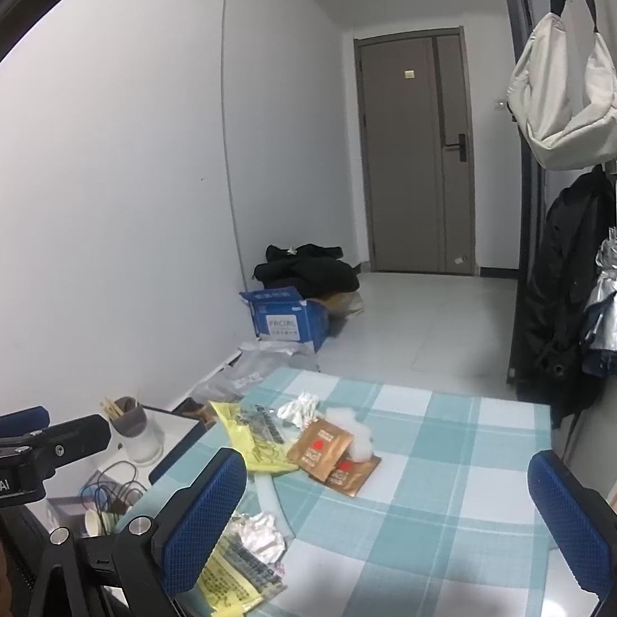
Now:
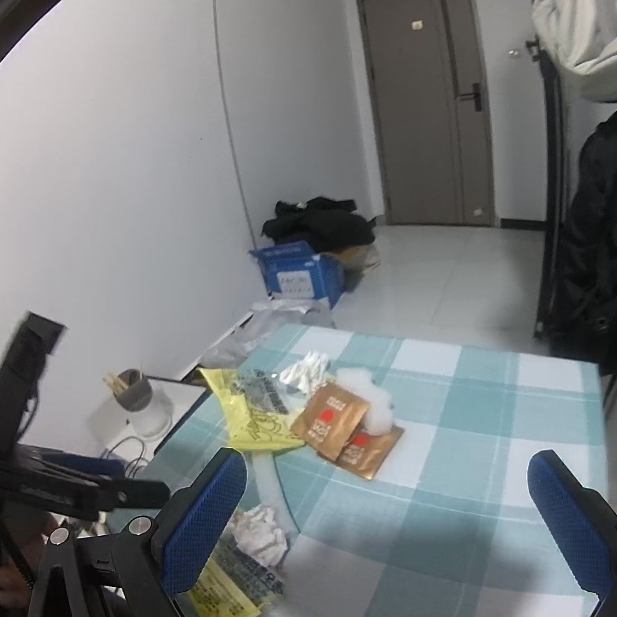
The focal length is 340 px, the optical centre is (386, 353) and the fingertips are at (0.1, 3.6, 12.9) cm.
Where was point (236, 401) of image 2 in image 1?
[242, 430]
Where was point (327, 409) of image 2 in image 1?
[318, 439]
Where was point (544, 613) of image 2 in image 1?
[495, 601]
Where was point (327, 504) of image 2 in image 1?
[317, 515]
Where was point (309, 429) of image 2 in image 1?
[302, 456]
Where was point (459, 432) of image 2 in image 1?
[427, 461]
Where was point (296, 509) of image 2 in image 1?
[292, 519]
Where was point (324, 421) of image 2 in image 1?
[315, 449]
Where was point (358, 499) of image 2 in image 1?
[343, 511]
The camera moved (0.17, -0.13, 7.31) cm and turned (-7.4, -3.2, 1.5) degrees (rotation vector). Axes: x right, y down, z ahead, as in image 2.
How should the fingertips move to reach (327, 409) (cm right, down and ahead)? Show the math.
Match in image 1: (318, 439)
Lens distortion: too large to triangulate
Estimated depth ≈ 31.6 cm
Right of the camera ≈ -5.7 cm
Down from the camera ≈ 5.2 cm
From the fingertips = (right, down, depth) - fingertips = (-5.7, 5.2, 31.6) - (0.1, 3.6, 12.9) = (-5.8, 1.6, 18.7) cm
Between the fingers? no
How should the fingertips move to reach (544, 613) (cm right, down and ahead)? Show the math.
Match in image 1: (495, 601)
Lens distortion: too large to triangulate
Estimated depth ≈ 15.9 cm
Right of the camera ≈ 10.6 cm
Down from the camera ≈ 17.4 cm
From the fingertips = (right, down, depth) - fingertips = (10.6, 17.4, 15.9) - (0.1, 3.6, 12.9) = (10.5, 13.8, 3.0) cm
Between the fingers? no
